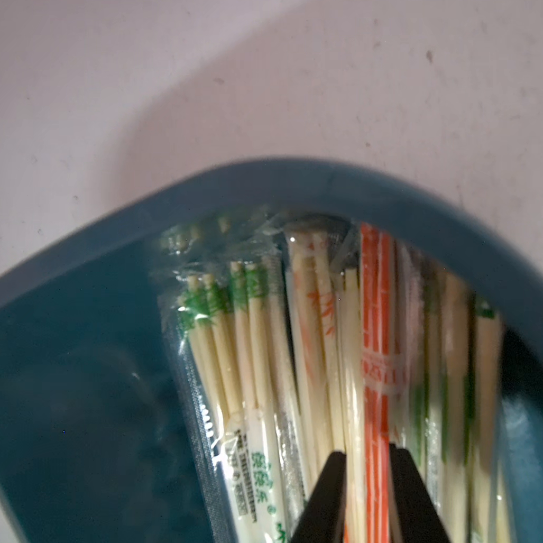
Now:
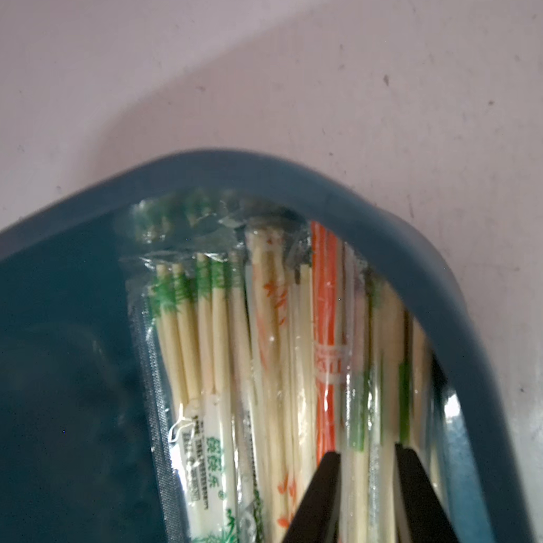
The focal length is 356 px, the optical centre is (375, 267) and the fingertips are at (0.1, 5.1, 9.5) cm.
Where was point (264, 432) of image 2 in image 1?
[311, 444]
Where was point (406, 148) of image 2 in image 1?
[455, 133]
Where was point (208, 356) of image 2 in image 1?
[247, 369]
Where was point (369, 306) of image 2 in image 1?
[426, 312]
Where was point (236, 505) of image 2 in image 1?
[286, 518]
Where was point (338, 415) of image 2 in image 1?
[393, 426]
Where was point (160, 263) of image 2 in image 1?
[190, 274]
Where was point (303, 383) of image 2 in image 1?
[354, 395]
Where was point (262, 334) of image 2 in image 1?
[307, 345]
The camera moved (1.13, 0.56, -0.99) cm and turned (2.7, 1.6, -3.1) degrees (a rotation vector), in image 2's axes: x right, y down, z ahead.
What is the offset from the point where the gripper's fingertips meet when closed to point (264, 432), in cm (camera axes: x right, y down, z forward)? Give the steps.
Same point in image 1: (311, 444)
Lens distortion: small
Corrected for the turn = (311, 444) rotated by (-2.7, -1.6, 3.1) degrees = (289, 462)
Disparity in y = 462 - 432 = 30 px
Pixels from centre = 462 - 267 = 195 px
Depth = (focal length × move down - pixels from centre × move ahead) / disparity = (356 × 0.56 - 195 × (-0.99)) / 30 = (199.36 - (-193.05)) / 30 = 392.41 / 30 = 13.1 cm
Right of the camera ≈ -4.1 cm
Down from the camera ≈ 5.7 cm
From the fingertips = (right, down, depth) - fingertips = (-4.1, 5.7, 13.1) - (0.1, 5.1, 9.5) = (-4.2, 0.6, 3.6) cm
Between the fingers? no
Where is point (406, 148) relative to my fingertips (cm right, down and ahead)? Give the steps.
Same point in image 1: (455, 133)
Lens distortion: small
Corrected for the turn = (455, 133) rotated by (-2.7, -1.6, 3.1) degrees = (450, 157)
Disparity in x = 450 - 406 = 44 px
Pixels from centre = 450 - 375 = 75 px
Depth = (focal length × move right - pixels from centre × move ahead) / disparity = (356 × 1.13 - 75 × (-0.99)) / 44 = (402.28 - (-74.25)) / 44 = 476.53 / 44 = 10.8 cm
Right of the camera ≈ 1.0 cm
Down from the camera ≈ -3.4 cm
From the fingertips = (right, down, depth) - fingertips = (1.0, -3.4, 10.8) - (0.1, 5.1, 9.5) = (0.9, -8.5, 1.3) cm
Between the fingers? no
